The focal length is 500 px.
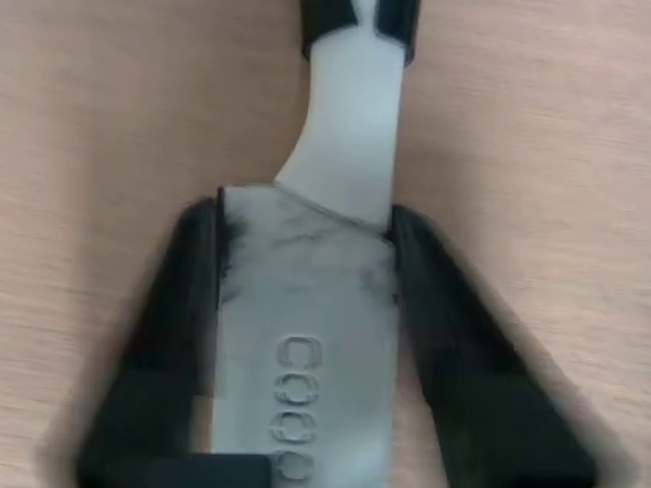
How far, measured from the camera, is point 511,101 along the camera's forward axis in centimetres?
16.1

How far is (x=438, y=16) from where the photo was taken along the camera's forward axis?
0.511ft

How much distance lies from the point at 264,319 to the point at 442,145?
7.8cm

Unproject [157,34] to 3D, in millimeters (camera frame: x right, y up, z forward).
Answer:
(-50, 63, 142)

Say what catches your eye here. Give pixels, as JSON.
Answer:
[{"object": "blade", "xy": [345, 134]}]

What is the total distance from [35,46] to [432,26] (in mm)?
119

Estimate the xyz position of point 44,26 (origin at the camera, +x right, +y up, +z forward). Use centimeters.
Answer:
(-8.3, 6.5, 13.7)

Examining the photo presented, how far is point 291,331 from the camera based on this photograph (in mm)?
121

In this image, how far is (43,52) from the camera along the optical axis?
0.448 ft

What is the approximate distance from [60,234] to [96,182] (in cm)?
1.8

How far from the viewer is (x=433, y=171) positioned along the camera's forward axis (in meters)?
0.15

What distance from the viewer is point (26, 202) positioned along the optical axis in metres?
0.13

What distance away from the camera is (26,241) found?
13.4 cm

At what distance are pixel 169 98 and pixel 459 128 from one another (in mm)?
88

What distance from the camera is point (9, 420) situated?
132 mm
